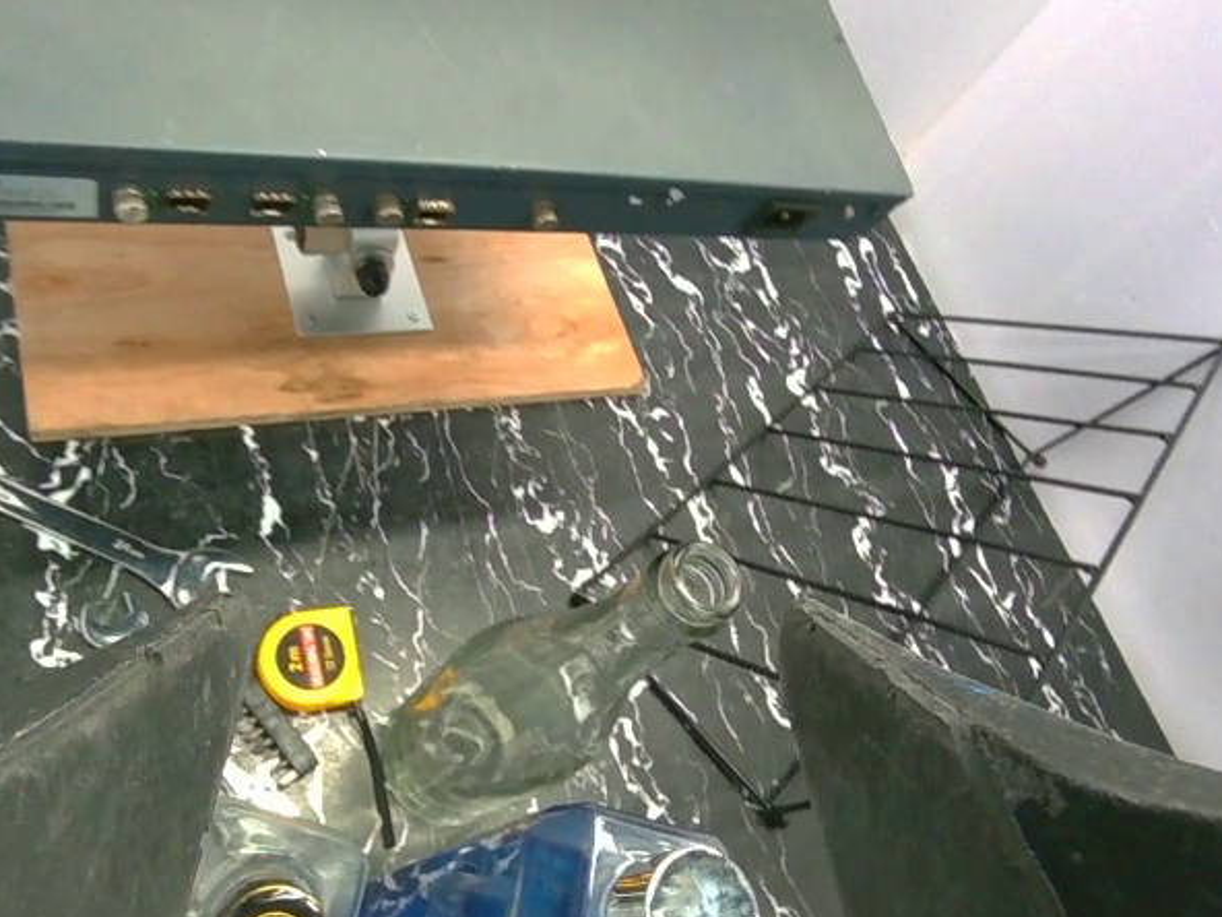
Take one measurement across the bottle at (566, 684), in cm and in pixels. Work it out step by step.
True size ≈ 6.4 cm
Opposite edges: (535, 616), (597, 751)
Apparent size = sqrt((597 - 535)^2 + (751 - 616)^2) = 149 px
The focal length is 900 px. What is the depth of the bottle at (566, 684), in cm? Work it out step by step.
Depth = focal length * true size / apparent size = 900 * 6.4 / 149 = 38.7 cm
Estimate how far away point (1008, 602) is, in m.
0.78
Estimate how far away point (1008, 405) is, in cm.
91.1
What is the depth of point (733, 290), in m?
0.83
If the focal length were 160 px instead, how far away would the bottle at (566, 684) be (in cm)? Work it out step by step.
Depth = focal length * true size / apparent size = 160 * 6.4 / 149 = 6.9 cm
